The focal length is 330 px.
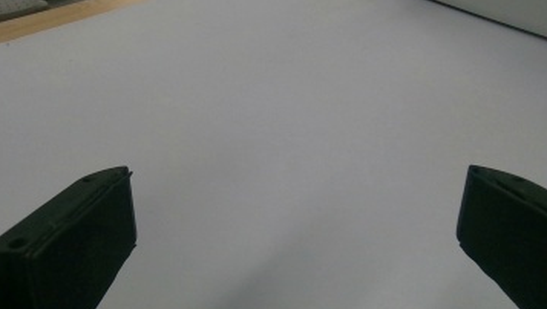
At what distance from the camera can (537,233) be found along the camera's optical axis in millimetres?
68

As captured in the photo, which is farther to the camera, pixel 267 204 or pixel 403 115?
pixel 403 115

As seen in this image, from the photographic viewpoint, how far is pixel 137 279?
15.2 cm

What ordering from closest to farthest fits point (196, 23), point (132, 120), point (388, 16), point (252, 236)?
1. point (252, 236)
2. point (132, 120)
3. point (196, 23)
4. point (388, 16)

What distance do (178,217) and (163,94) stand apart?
113 millimetres

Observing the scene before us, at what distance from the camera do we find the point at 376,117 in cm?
24.1

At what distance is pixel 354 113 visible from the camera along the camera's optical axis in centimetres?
24.2

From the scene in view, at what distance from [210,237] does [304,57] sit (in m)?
0.187

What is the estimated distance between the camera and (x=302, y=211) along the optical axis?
0.182m

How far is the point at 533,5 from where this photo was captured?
32.0cm

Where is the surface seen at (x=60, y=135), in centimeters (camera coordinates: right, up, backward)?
(-14.1, 1.3, -21.4)

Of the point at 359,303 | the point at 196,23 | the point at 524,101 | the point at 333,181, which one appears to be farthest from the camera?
the point at 196,23

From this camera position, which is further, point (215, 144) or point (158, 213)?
point (215, 144)

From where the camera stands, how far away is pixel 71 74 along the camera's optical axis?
0.262m

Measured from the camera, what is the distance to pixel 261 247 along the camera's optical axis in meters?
0.167

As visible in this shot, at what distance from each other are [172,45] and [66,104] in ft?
0.350

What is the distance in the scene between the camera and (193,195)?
0.611ft

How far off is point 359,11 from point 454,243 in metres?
0.272

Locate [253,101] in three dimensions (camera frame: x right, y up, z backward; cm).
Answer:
(-1.5, 3.9, -24.7)

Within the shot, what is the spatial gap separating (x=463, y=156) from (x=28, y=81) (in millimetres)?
322

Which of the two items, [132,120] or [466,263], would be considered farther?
[132,120]

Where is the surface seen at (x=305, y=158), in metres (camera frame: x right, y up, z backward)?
(0.020, -0.002, -0.210)

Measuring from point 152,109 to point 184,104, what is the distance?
23mm
